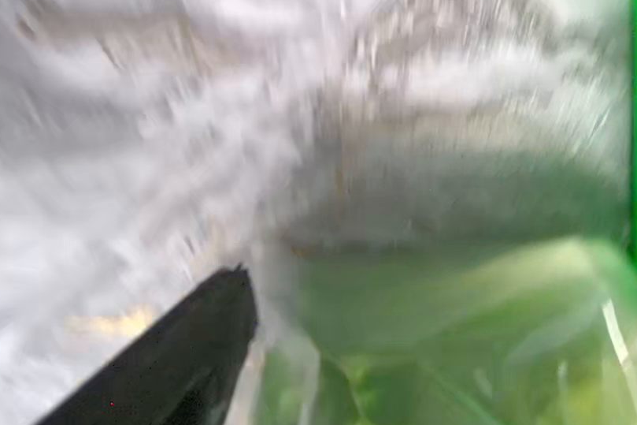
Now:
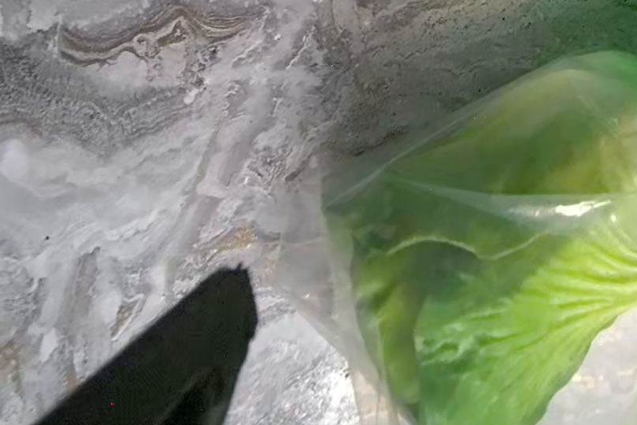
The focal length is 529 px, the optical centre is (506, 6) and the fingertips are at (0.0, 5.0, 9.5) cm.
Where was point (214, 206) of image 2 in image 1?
[119, 271]
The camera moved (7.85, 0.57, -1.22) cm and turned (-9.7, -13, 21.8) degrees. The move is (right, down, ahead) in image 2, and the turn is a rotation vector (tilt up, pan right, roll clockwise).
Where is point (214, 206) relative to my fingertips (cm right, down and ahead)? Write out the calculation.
Match in image 1: (119, 271)
Lens distortion: small
With the camera's turn undone = (119, 271) rotated by (9.7, 13, -21.8) degrees = (382, 229)
Disparity in x = 382 - 214 = 168 px
Pixels from centre = 382 - 506 = -124 px
Depth = (focal length × move right - pixels from centre × move ahead) / disparity = (529 × 7.85 - (-124) × (-1.22)) / 168 = (4152.65 - 151.28) / 168 = 4001.37 / 168 = 23.8 cm
Right of the camera ≈ -13.2 cm
Down from the camera ≈ 8.4 cm
Offset = (right, down, depth) - fingertips = (-13.2, 8.4, 23.8) - (0.0, 5.0, 9.5) = (-13.2, 3.4, 14.3) cm
Is that point where the fingertips would close? no
